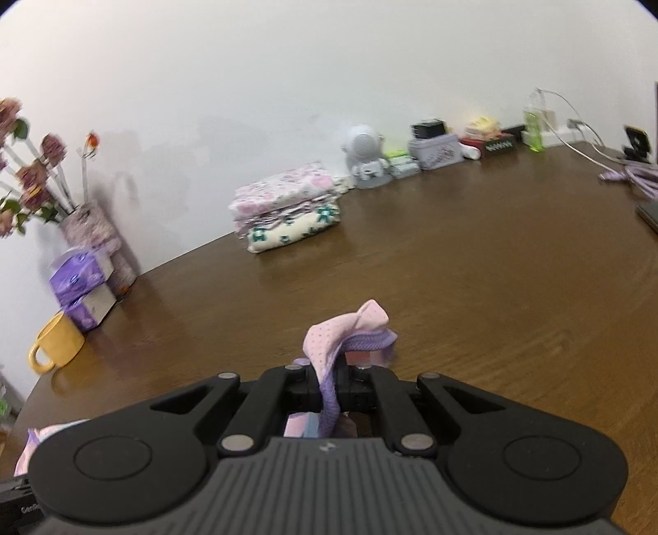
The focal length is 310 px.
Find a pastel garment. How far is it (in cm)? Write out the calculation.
Position in the image: (304, 225)
Opposite edges: (248, 243), (339, 213)
Apparent size = √((339 − 248)² + (243 − 213)²) = 96 px
Actual size ≈ 15.7 cm
Depth = focal length × actual size / apparent size = 310 × 15.7 / 96 = 50.7 cm
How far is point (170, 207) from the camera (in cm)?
66.8
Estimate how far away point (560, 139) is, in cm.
52.0
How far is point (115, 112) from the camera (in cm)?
53.3
